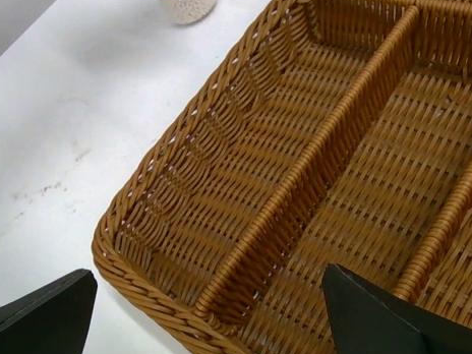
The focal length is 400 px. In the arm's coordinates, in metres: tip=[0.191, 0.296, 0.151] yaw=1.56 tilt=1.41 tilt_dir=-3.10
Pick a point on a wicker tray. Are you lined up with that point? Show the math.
Wicker tray: at (345, 138)
Going straight down, the gripper lands at: (282, 349)
Error right in the picture ~ 0.063 m
Error up in the picture ~ 0.127 m
Picture right, in the arm's axes = (cos(yaw), sin(yaw)) = (cos(1.56), sin(1.56)) = (0.011, 1.000)
Picture up, in the arm's axes = (-sin(yaw), cos(yaw)) = (-1.000, 0.011)
Move = error right * picture right + error up * picture up = 0.063 * (0.011, 1.000) + 0.127 * (-1.000, 0.011) = (-0.126, 0.064) m
Goal = tip + move = (0.191, 0.296) + (-0.126, 0.064) = (0.065, 0.360) m
Distance to move = sqrt((-0.126)**2 + 0.064**2) = 0.141 m
Lined up (within 0.02 m)? 0.141 >= 0.02, so no
